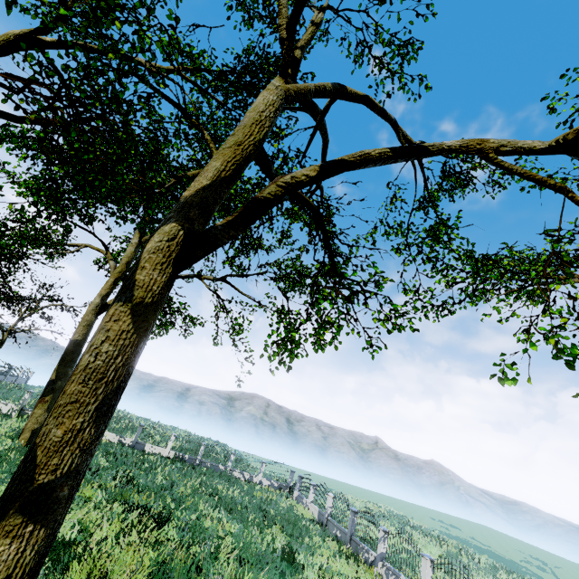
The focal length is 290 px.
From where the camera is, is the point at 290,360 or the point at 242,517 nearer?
the point at 290,360

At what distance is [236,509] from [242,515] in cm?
86

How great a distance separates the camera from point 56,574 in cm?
782

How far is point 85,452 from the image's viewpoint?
162 inches

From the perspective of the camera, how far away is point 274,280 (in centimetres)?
2584

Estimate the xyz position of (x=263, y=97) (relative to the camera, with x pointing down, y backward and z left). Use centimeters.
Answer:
(-451, -679, 60)

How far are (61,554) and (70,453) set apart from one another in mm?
7512

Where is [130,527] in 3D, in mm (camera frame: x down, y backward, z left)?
(9238, -11219, 6153)

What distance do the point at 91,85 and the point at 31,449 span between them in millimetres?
8546

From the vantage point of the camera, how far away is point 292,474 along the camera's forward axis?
2930cm

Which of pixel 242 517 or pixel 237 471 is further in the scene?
pixel 237 471

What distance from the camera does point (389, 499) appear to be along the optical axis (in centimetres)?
5847

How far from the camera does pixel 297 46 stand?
399 inches

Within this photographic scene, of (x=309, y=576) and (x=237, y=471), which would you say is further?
(x=237, y=471)

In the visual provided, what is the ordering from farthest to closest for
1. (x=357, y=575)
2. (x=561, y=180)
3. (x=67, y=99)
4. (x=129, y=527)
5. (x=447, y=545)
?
(x=447, y=545) > (x=561, y=180) > (x=357, y=575) > (x=129, y=527) > (x=67, y=99)

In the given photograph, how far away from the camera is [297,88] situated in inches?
303

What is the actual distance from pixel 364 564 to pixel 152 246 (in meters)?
20.8

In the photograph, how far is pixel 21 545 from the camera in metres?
3.60

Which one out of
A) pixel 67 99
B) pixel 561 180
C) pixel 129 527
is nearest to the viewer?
pixel 67 99

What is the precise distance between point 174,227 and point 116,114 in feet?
32.3

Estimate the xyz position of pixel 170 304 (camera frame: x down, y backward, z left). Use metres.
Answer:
(1.46, -28.25, 11.61)

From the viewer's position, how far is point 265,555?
508 inches

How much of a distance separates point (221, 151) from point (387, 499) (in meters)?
71.2
